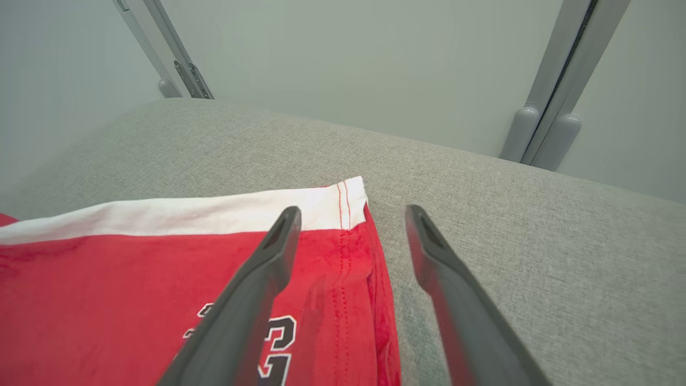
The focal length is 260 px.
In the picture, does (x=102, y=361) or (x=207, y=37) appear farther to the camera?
(x=207, y=37)

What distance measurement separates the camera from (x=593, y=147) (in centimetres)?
45.9

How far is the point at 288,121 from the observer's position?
31.8 centimetres

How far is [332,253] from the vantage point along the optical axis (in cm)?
15.8

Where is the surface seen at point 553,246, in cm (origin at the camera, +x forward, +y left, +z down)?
(16.7, -13.5, 3.5)

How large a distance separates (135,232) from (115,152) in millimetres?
208

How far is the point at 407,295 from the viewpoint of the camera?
15.4 centimetres

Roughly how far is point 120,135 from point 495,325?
1.462 ft

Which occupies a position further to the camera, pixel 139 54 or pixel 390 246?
pixel 139 54

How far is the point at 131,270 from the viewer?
16.1 cm

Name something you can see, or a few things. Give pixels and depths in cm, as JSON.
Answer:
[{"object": "stitched hem", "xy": [346, 252], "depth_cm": 15.7}]

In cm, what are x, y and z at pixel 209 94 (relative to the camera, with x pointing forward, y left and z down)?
(89.1, 45.2, -33.0)

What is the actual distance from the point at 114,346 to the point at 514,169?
0.989 feet

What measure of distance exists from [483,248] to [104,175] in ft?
1.210

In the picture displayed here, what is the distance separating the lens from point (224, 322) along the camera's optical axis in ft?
0.201

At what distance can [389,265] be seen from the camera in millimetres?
168

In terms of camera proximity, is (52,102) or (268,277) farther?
(52,102)

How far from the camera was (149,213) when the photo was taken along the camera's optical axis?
6.91 inches
